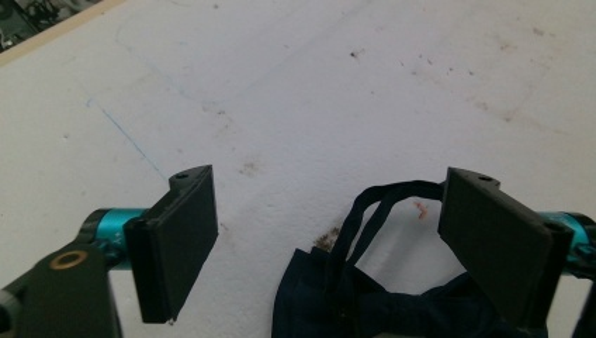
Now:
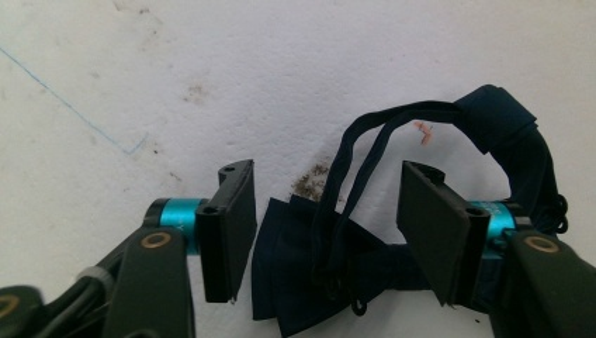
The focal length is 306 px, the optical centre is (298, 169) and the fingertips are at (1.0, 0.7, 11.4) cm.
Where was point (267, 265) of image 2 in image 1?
[288, 302]
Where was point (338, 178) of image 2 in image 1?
[348, 231]
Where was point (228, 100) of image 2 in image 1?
[272, 175]
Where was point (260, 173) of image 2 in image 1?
[289, 230]
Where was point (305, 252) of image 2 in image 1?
[320, 290]
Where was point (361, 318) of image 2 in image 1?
out of view
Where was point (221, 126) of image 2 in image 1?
[264, 192]
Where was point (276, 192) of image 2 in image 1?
[301, 245]
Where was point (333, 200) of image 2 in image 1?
[343, 247]
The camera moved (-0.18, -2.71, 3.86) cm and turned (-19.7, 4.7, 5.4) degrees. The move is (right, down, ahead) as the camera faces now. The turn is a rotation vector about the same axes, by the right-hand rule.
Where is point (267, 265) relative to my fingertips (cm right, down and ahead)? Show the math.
Match in image 1: (288, 302)
Lens distortion: small
Corrected for the turn = (288, 302) rotated by (19.7, -4.7, -5.4) degrees = (271, 191)
Parallax in y = 191 − 265 = -74 px
Pixels from centre = 191 − 169 = 22 px
Depth = (focal length × move down − pixels from centre × move ahead) / parallax = (306 × (-2.71) − 22 × 3.86) / (-74) = (-829.26 − 84.92) / (-74) = -914.18 / (-74) = 12.4 cm
Right of the camera = (x − centre x) × depth / focal length = (267 − 298) × 12.4 / 306 = -1.3 cm
Down from the camera = (y − centre y) × depth / focal length = (265 − 169) × 12.4 / 306 = 3.9 cm
From the fingertips = (right, down, depth) − fingertips = (-1.3, 3.9, 12.4) − (1.0, 0.7, 11.4) = (-2.3, 3.2, 1.0) cm
If I closed now, would that point be between the fingertips? no
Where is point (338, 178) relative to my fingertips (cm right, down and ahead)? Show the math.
Match in image 1: (348, 231)
Lens distortion: small
Corrected for the turn = (348, 231) rotated by (19.7, -4.7, -5.4) degrees = (323, 121)
Parallax in y = 121 − 178 = -57 px
Pixels from centre = 121 − 169 = -48 px
Depth = (focal length × move down − pixels from centre × move ahead) / parallax = (306 × (-2.71) − (-48) × 3.86) / (-57) = (-829.26 − (-185.28)) / (-57) = -643.98 / (-57) = 11.3 cm
Right of the camera = (x − centre x) × depth / focal length = (338 − 298) × 11.3 / 306 = 1.5 cm
Down from the camera = (y − centre y) × depth / focal length = (178 − 169) × 11.3 / 306 = 0.3 cm
From the fingertips = (right, down, depth) − fingertips = (1.5, 0.3, 11.3) − (1.0, 0.7, 11.4) = (0.5, -0.4, -0.1) cm
If I closed now, would that point be between the fingertips? yes
